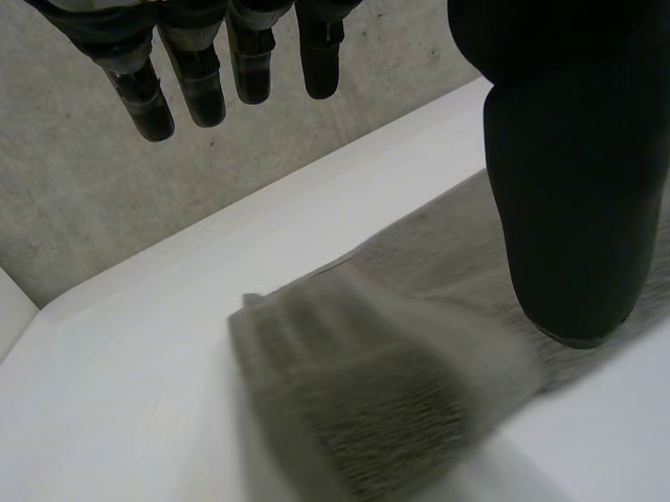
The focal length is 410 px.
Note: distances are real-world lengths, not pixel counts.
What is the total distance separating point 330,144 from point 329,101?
0.233 ft

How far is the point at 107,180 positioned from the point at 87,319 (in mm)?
237

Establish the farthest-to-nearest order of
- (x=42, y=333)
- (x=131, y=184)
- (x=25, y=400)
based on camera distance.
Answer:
(x=131, y=184) → (x=42, y=333) → (x=25, y=400)

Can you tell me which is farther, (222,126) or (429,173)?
(222,126)

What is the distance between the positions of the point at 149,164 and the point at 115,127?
0.225 feet

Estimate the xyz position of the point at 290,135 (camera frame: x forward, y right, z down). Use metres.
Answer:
(0.692, -0.077, -0.201)

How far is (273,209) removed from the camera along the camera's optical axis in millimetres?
567

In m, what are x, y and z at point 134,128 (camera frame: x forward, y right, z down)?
(0.612, -0.302, -0.190)

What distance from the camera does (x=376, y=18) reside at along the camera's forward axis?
2.230 ft

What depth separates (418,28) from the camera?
709 millimetres

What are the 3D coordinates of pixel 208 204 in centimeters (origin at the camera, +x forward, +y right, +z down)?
(68.2, -21.1, -8.3)

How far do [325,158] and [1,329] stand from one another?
20.48 inches

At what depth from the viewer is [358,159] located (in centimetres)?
61.2

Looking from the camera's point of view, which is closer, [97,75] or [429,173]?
[429,173]

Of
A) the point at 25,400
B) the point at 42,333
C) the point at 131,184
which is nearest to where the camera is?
the point at 25,400

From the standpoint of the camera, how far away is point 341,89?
69.6 cm

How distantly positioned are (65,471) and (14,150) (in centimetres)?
50.6

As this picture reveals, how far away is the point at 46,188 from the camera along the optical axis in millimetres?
599

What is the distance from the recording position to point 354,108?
71.5 cm

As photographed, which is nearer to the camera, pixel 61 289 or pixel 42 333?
pixel 42 333

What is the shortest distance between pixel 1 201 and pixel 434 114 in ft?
2.172

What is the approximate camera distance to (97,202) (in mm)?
626

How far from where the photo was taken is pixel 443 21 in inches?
28.36
